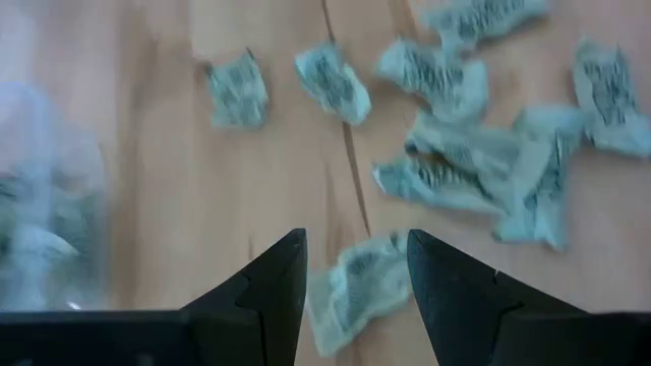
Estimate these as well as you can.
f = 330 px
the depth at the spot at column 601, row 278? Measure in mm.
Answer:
119 millimeters
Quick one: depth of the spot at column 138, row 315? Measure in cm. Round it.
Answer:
4 centimeters
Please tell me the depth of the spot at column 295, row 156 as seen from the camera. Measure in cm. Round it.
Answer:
16 centimeters
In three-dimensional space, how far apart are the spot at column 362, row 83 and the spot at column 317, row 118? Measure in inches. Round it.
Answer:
1 inch
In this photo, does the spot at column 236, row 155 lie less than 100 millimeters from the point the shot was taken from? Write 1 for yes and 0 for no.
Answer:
0
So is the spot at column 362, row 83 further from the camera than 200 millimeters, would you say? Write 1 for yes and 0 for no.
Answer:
0
